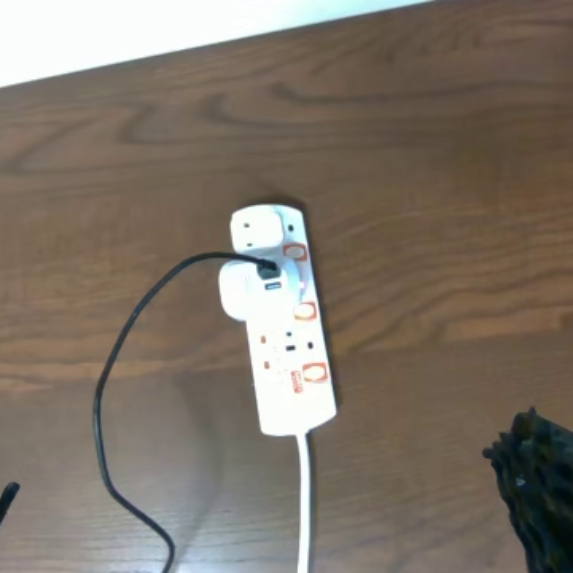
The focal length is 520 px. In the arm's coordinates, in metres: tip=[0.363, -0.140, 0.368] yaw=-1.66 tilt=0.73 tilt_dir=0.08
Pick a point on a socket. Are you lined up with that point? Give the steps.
Socket: pixel (288, 344)
Going straight down, the gripper lands at: (290, 445)
Offset right in the image ≈ 0.000 m
Offset up in the image ≈ 0.084 m
Image right, in the arm's axes = (cos(yaw), sin(yaw)) = (cos(-1.66), sin(-1.66)) = (-0.089, -0.996)
Image up, in the arm's axes = (-sin(yaw), cos(yaw)) = (0.996, -0.089)
Move = offset right * image right + offset up * image up = 0.000 * (-0.089, -0.996) + 0.084 * (0.996, -0.089) = (0.084, -0.007) m
Target = tip + move = (0.363, -0.140) + (0.084, -0.007) = (0.447, -0.147) m
Distance to move = sqrt(0.084^2 + (-0.007)^2) = 0.084 m
Lined up (within 0.02 m)? 0.084 >= 0.02, so no
